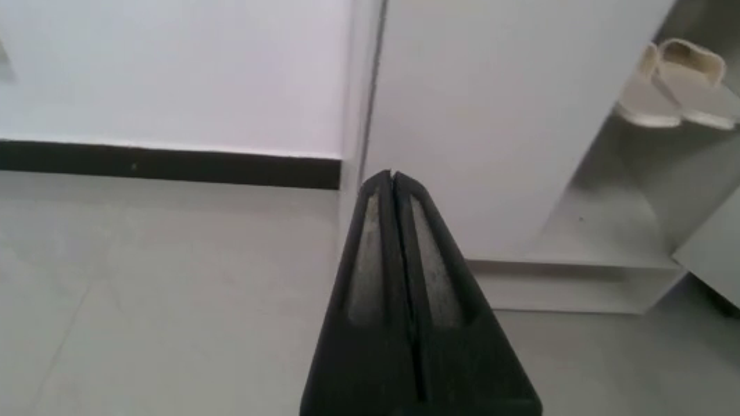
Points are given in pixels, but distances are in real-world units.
Distance, the point at (186, 119) to the point at (554, 373)? Roughly is fine. Say it as you would aloud.
Fifty-nine centimetres
In this picture, how far from the camera is the point at (186, 119)? Roughly is fine. Say it as you would aloud.
Sixty-two centimetres
How far into the scene is the point at (489, 97), counting from the camera? Roughly is fine. Say it as you would aloud.
Thirty-seven centimetres
Calculate the distance from the point at (96, 175) to the point at (295, 302). Roughly is fine. Say it as you would aloud.
Thirty-seven centimetres
is the point at (20, 307) further away than 100 centimetres from cam
Reply YES or NO.
NO
Now determine: the point at (554, 373) or the point at (96, 175), which is farther from the camera?
The point at (96, 175)
